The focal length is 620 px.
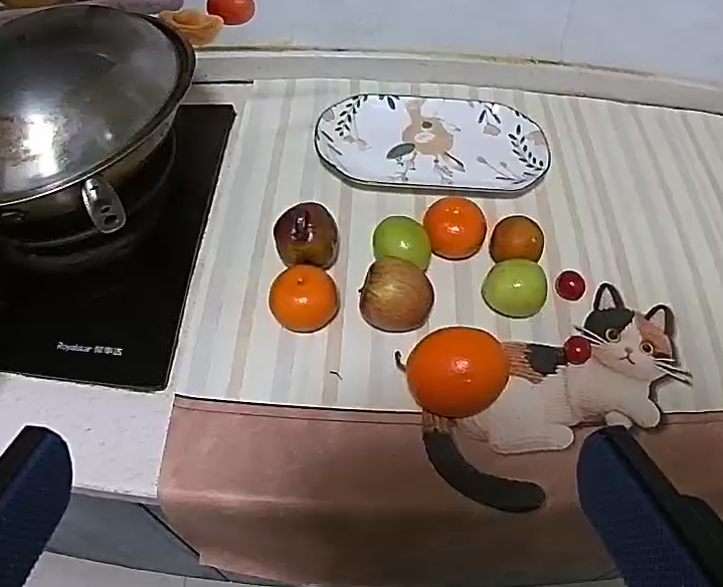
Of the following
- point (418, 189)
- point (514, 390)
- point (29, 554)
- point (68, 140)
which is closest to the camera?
point (29, 554)

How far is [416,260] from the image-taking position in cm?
58.9

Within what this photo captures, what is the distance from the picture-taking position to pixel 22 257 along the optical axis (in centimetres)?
60.1

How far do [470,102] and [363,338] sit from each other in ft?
1.213

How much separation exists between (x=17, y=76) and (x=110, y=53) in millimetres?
108

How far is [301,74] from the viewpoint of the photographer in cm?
78.8

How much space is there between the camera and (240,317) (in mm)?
580

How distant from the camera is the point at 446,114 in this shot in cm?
74.7

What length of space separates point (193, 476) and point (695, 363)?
1.618 feet

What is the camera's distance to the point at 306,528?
50.3cm

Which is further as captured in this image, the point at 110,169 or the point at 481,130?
the point at 481,130

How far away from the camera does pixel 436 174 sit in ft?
2.264

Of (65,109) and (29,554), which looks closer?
(29,554)

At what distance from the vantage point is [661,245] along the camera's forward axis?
650 mm

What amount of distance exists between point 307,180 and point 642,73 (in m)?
0.508

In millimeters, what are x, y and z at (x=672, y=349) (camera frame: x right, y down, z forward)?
(318, 61, 572)

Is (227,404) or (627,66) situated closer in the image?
(227,404)

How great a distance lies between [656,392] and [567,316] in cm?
11.9

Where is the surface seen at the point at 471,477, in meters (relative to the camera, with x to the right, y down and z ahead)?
(0.093, 0.155, 0.497)

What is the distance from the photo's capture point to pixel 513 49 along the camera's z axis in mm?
760

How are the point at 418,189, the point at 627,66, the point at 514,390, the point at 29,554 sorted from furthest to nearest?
1. the point at 627,66
2. the point at 418,189
3. the point at 514,390
4. the point at 29,554

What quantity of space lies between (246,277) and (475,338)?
238 millimetres

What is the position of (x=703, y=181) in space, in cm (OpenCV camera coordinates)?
(45.6, -14.0, 71.8)
